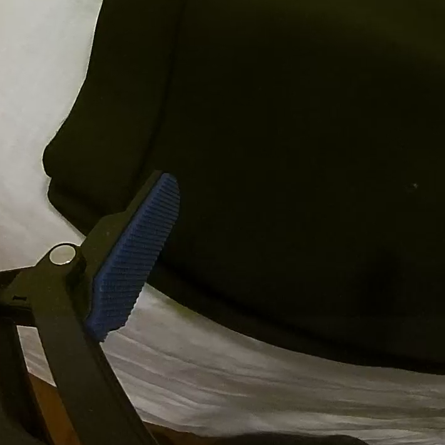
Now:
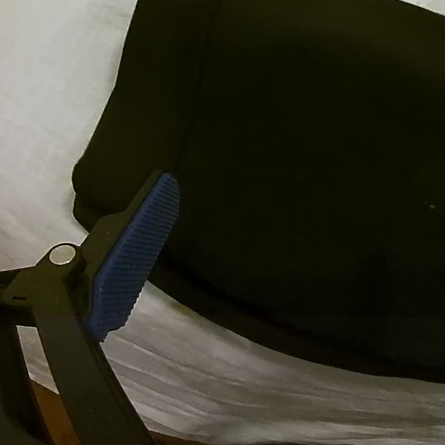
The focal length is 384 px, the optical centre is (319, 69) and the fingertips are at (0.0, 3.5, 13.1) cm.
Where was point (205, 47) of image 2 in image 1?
[174, 25]
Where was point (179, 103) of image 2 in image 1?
[149, 83]
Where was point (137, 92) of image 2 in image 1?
[111, 77]
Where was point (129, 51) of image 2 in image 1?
[101, 34]
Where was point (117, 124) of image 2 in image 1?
[90, 107]
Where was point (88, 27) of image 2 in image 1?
[69, 15]
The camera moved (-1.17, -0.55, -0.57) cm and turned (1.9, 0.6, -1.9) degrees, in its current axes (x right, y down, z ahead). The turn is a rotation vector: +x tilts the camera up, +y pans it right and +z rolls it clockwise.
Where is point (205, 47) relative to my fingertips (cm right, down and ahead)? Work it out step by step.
Same point in image 1: (174, 25)
Lens distortion: too large to triangulate
Depth by eye ≈ 15.9 cm
Right of the camera = (x - centre x) × depth / focal length = (205 - 319) × 15.9 / 384 = -4.7 cm
Down from the camera = (y - centre y) × depth / focal length = (47 - 69) × 15.9 / 384 = -0.9 cm
Offset = (right, down, depth) - fingertips = (-4.7, -0.9, 15.9) - (0.0, 3.5, 13.1) = (-4.7, -4.4, 2.8) cm
Is that point where the fingertips would close? no
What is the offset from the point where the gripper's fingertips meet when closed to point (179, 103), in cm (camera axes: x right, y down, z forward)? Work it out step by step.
Same point in image 1: (149, 83)
Lens distortion: too large to triangulate
Depth by eye ≈ 15.0 cm
Right of the camera ≈ -5.7 cm
Down from the camera ≈ 1.4 cm
Offset = (right, down, depth) - fingertips = (-5.7, 1.4, 15.0) - (0.0, 3.5, 13.1) = (-5.7, -2.1, 1.9) cm
Is that point where the fingertips would close? no
